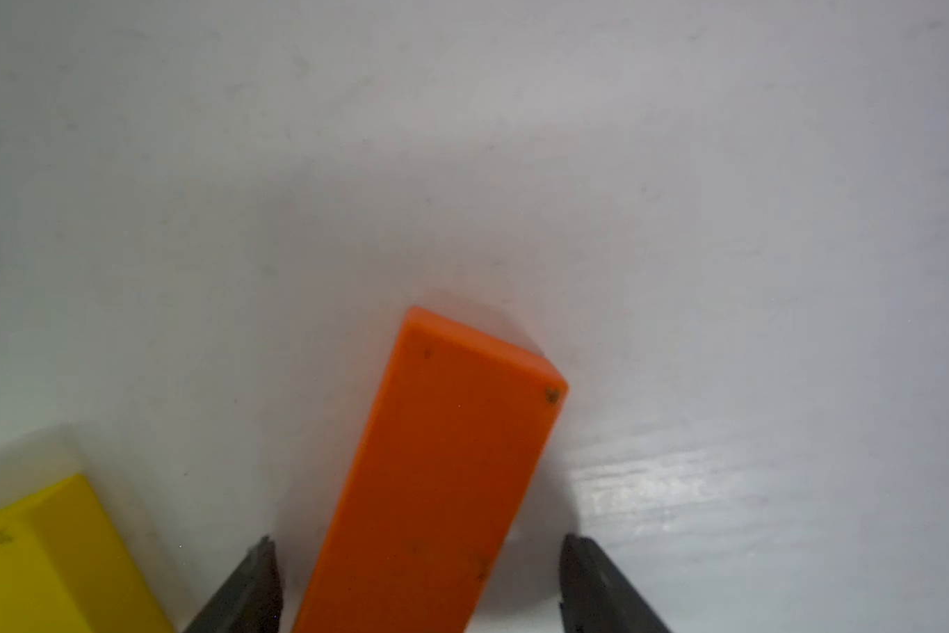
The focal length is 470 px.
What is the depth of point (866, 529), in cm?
8.9
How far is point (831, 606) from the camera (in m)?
0.092
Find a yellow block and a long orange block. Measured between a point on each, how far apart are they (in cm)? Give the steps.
Yellow block: at (28, 603), depth ≈ 8.3 cm
Long orange block: at (468, 403), depth ≈ 7.0 cm
Gap across the image ≈ 8.5 cm
Depth gap = 8.3 - 7.0 = 1.3 cm
Distance = √(gap across the image² + depth gap²) = √(8.5² + 1.3²) = 8.6 cm
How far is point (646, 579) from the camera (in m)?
0.094
